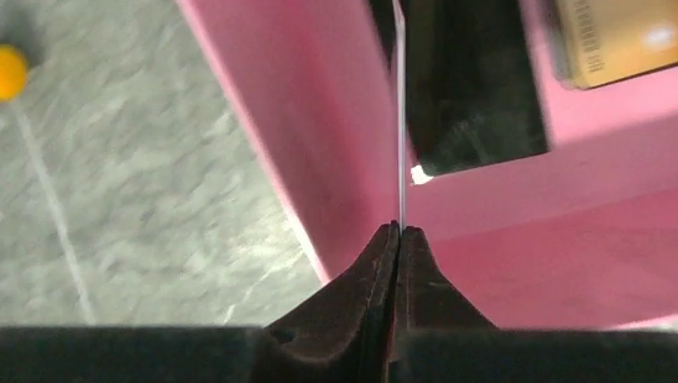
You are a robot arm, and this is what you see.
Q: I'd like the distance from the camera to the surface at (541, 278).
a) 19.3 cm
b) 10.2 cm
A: a
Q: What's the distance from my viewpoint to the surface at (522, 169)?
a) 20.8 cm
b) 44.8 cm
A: a
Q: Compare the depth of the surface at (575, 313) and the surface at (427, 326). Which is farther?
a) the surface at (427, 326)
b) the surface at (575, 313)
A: b
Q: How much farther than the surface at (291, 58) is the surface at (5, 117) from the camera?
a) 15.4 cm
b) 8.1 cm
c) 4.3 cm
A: b
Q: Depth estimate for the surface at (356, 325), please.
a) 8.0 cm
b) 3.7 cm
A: a
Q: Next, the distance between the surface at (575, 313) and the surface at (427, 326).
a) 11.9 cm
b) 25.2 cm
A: a
